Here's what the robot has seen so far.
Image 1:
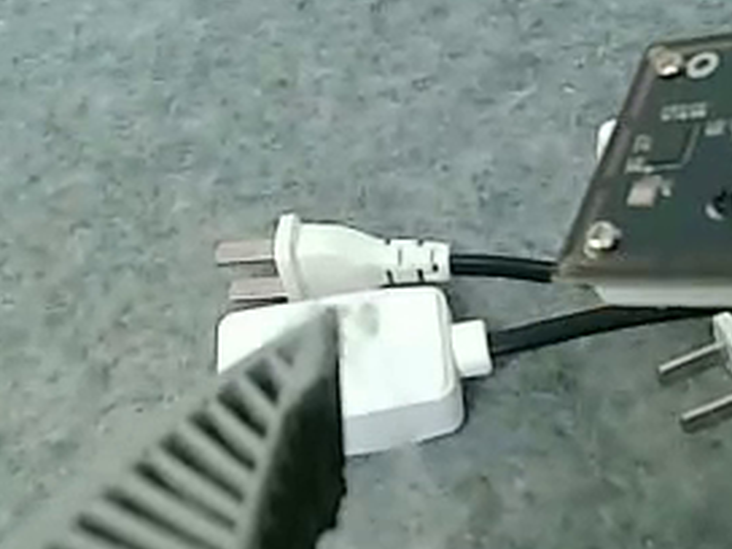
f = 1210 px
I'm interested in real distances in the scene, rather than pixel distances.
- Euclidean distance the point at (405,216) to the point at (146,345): 2.6 in
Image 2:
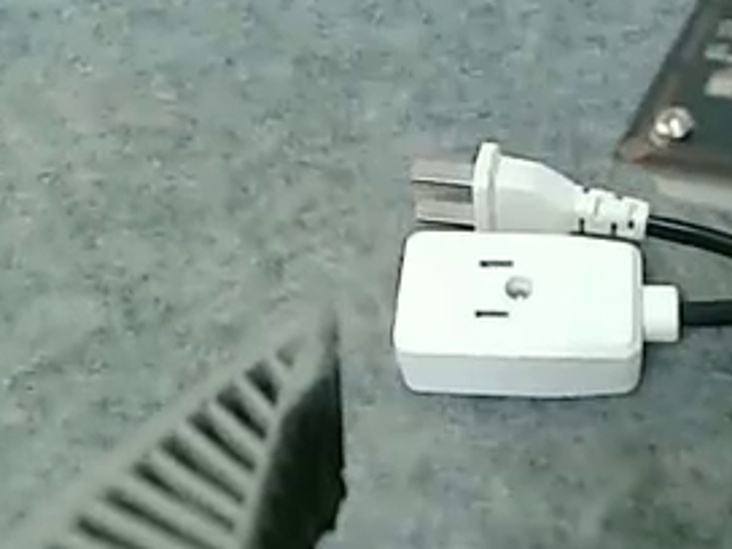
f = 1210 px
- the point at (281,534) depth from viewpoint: 4.1 in
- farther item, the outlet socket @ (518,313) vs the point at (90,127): the point at (90,127)
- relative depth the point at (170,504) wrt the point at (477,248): -6.0 in
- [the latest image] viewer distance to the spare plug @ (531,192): 10.2 in
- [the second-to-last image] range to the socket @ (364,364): 9.6 in
